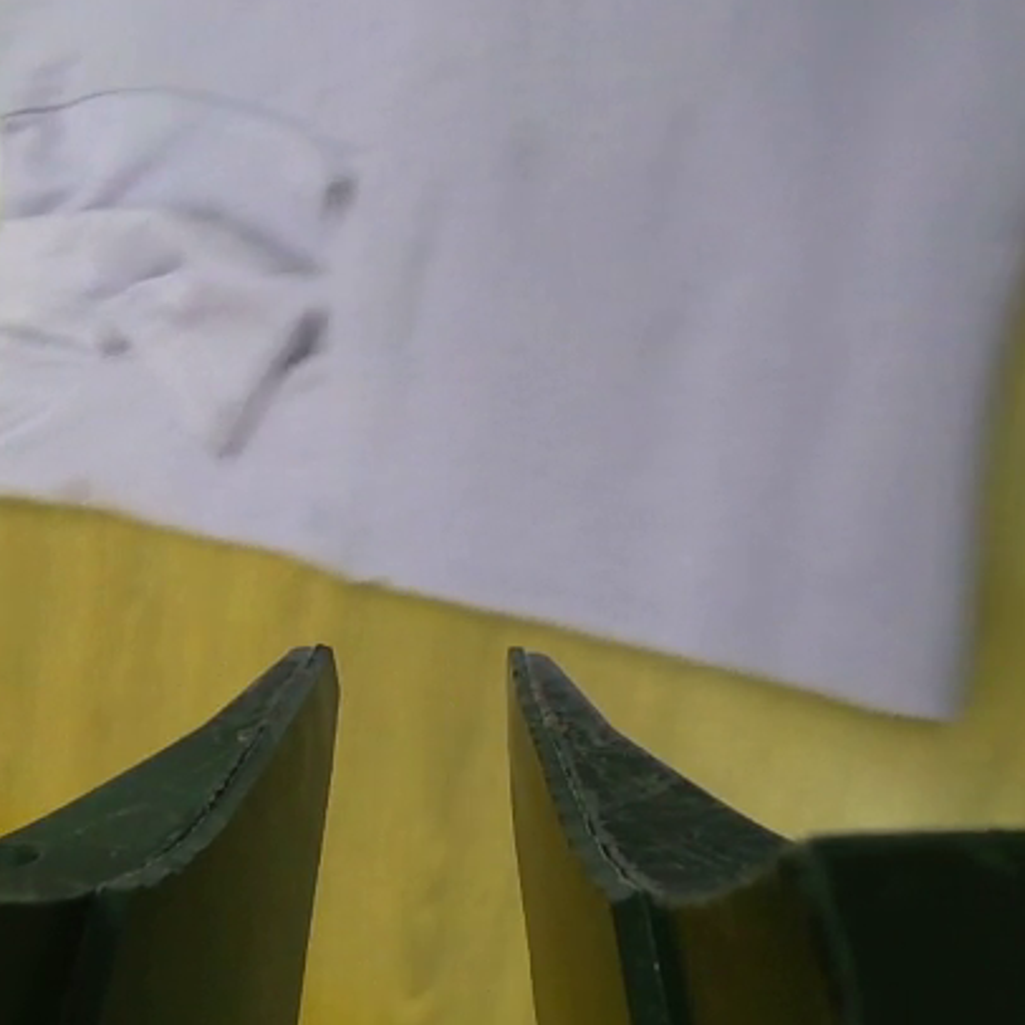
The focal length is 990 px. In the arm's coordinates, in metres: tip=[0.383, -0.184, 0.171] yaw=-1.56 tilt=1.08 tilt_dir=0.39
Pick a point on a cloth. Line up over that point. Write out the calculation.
Cloth: pixel (660, 231)
Spot straight below the gripper: (744, 645)
Offset right in the image ≈ -0.021 m
Offset up in the image ≈ 0.120 m
Image right, in the arm's axes = (cos(yaw), sin(yaw)) = (cos(-1.56), sin(-1.56)) = (0.011, -1.000)
Image up, in the arm's axes = (-sin(yaw), cos(yaw)) = (1.000, 0.011)
Move = offset right * image right + offset up * image up = -0.021 * (0.011, -1.000) + 0.120 * (1.000, 0.011) = (0.120, 0.022) m
New position = tip + move = (0.383, -0.184) + (0.120, 0.022) = (0.503, -0.162) m
Distance to move = sqrt(0.120^2 + 0.022^2) = 0.122 m
Already lined up (within 0.02 m)? 0.122 >= 0.02, so no
